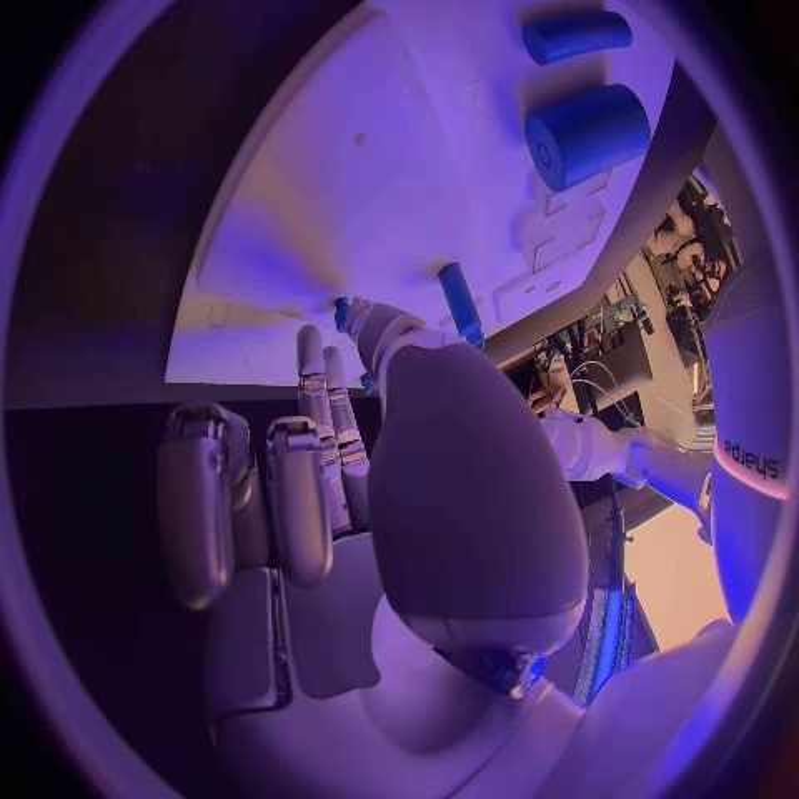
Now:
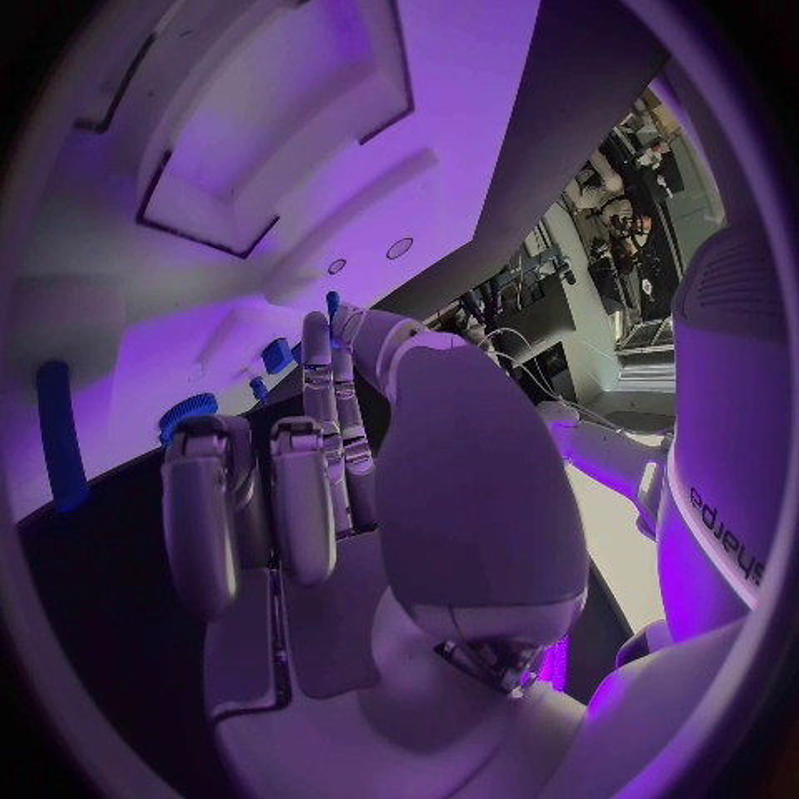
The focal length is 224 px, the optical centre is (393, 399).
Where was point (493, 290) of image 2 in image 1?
[580, 331]
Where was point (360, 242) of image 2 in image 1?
[543, 280]
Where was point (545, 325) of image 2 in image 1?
[624, 372]
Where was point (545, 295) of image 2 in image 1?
[624, 342]
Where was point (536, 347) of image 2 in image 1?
[616, 391]
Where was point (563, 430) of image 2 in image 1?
[639, 450]
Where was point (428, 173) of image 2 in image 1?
[577, 252]
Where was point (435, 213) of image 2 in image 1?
[571, 270]
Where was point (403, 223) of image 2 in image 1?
[559, 274]
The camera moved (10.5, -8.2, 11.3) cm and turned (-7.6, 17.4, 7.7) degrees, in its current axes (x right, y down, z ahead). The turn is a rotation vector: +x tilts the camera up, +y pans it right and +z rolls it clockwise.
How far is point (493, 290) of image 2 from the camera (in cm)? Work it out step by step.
In image 1: (580, 331)
Lens distortion: too large to triangulate
Depth ≈ 64.8 cm
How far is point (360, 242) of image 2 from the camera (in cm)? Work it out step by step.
In image 1: (543, 280)
Lens distortion: too large to triangulate
Depth ≈ 11.9 cm
